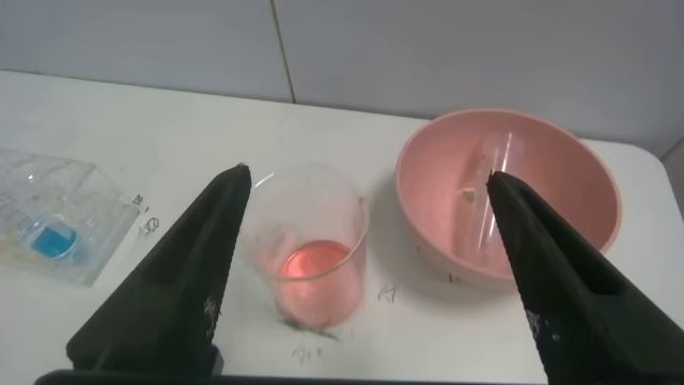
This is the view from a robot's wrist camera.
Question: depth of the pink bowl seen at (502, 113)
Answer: 28.5 cm

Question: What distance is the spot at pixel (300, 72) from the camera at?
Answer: 38.6 cm

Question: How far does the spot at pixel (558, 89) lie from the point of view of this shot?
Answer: 32.2 cm

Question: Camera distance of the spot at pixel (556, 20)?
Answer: 27.7 cm

